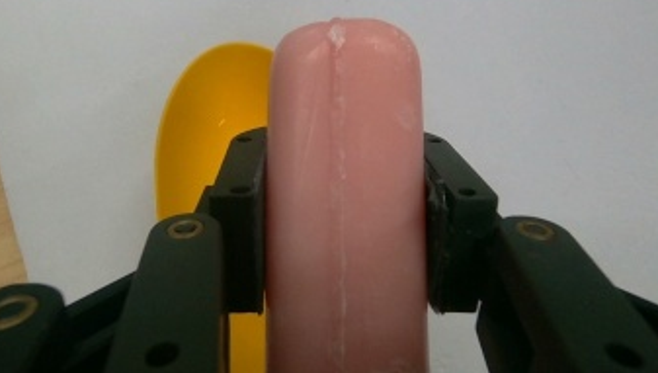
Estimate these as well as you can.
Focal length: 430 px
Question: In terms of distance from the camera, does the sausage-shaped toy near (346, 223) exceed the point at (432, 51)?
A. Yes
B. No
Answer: B

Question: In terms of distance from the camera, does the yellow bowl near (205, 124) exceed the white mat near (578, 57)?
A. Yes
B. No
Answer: B

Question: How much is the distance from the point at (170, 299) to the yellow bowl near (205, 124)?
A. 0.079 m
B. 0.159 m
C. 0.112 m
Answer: C

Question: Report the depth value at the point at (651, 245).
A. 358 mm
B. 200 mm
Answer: B

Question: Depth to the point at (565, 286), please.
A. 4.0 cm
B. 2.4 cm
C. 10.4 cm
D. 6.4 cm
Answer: D

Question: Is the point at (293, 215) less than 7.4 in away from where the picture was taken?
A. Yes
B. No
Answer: A

